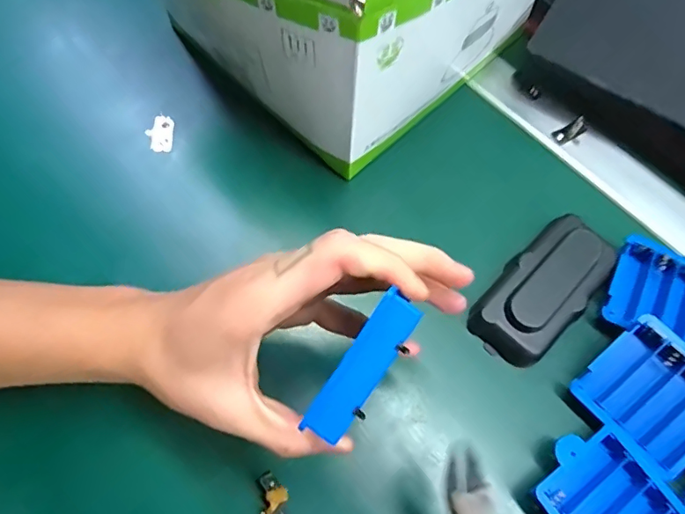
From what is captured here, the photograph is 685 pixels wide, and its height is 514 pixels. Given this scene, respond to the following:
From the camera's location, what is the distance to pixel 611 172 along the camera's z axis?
396mm

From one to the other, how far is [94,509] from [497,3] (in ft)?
1.27

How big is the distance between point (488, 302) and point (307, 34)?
0.613 feet

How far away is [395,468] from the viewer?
1.062 ft

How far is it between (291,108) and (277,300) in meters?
0.17

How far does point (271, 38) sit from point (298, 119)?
0.06 m

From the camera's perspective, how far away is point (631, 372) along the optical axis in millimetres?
303

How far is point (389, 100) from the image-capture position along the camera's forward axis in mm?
320

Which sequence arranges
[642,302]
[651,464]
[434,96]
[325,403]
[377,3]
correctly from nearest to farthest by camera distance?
[325,403] < [377,3] < [651,464] < [642,302] < [434,96]

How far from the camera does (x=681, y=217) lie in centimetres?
40.5

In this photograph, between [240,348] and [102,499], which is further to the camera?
[102,499]

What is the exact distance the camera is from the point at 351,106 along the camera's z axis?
299mm

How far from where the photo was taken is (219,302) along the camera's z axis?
0.694 ft

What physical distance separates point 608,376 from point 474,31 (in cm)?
22.8

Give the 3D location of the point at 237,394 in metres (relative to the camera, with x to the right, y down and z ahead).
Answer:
(-0.045, 0.058, 0.218)

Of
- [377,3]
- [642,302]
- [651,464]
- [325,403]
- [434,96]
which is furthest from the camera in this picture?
[434,96]

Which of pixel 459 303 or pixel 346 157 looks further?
pixel 346 157

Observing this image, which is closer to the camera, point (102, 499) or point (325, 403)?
point (325, 403)

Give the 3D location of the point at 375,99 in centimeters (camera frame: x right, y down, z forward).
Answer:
(2.0, -9.4, 30.8)

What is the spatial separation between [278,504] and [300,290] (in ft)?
0.44

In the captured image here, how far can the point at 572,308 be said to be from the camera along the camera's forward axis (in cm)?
31.5

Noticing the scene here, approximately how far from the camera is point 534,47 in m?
0.37

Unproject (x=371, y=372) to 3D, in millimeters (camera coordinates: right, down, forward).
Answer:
(11, 46, 205)
